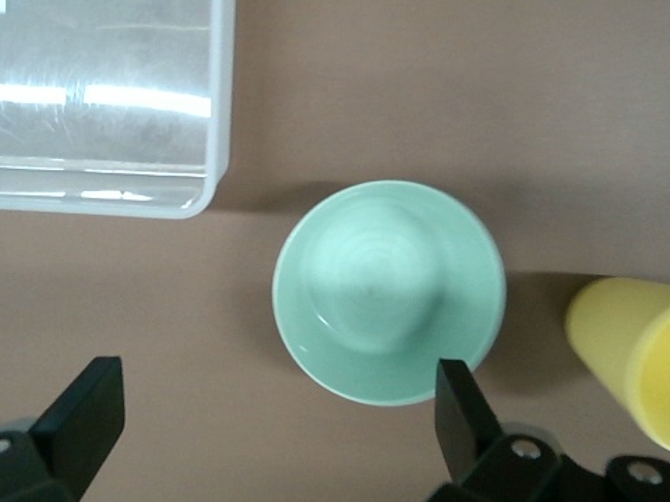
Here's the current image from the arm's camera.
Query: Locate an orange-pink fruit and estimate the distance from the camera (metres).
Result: not in this picture
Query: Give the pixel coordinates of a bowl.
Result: [390, 292]
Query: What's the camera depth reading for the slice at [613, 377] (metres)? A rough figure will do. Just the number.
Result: no slice in this image
